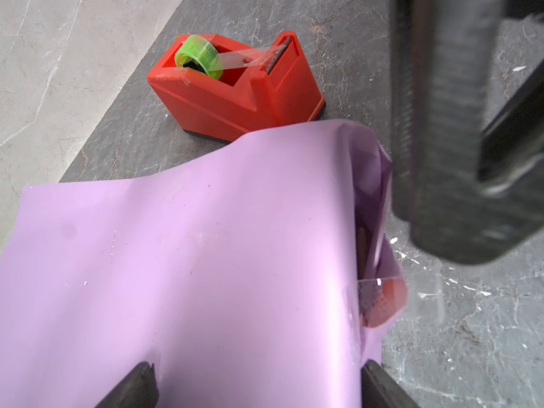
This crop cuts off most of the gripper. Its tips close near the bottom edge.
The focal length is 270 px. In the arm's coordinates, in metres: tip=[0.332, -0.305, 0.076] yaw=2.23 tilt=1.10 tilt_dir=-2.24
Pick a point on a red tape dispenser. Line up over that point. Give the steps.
Red tape dispenser: pixel (234, 91)
Where the gripper would land: (253, 383)
Gap right in the image ≈ -0.018 m
Gap up in the image ≈ 0.190 m
Image right, in the arm's axes = (cos(yaw), sin(yaw)) = (cos(2.23), sin(2.23)) = (-0.612, 0.790)
Image up, in the arm's axes = (-sin(yaw), cos(yaw)) = (-0.790, -0.612)
Move = gap right × image right + gap up × image up = -0.018 × (-0.612, 0.790) + 0.190 × (-0.790, -0.612) = (-0.139, -0.131) m
Target = tip + move = (0.332, -0.305) + (-0.139, -0.131) = (0.193, -0.436) m
Distance to move = √((-0.139)² + (-0.131)²) = 0.191 m
Lined up to begin with (within 0.02 m)? 0.191 ≥ 0.02, so no
